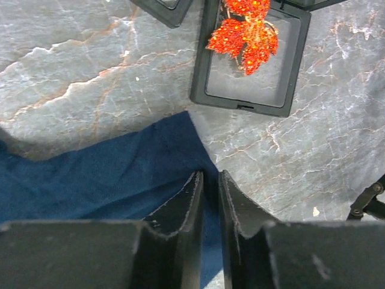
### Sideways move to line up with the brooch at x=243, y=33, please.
18 mm right to line up with the brooch at x=243, y=33.

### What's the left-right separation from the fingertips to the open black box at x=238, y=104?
Estimate: 17 mm right.

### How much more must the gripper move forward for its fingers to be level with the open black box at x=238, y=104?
Approx. 42 mm.

